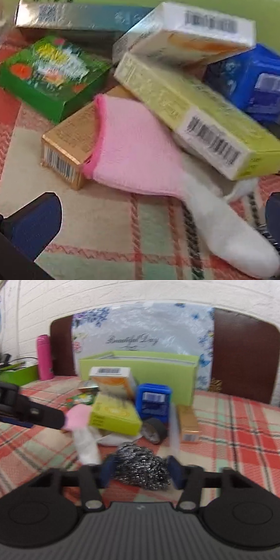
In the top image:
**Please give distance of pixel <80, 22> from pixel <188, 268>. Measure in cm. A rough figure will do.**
19 cm

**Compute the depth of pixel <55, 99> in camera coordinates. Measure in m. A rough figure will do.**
0.22 m

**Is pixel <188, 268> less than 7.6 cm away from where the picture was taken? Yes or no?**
no

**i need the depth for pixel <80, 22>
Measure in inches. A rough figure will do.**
10 in

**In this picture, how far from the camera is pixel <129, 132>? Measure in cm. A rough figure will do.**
20 cm

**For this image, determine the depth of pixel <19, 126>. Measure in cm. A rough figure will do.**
23 cm

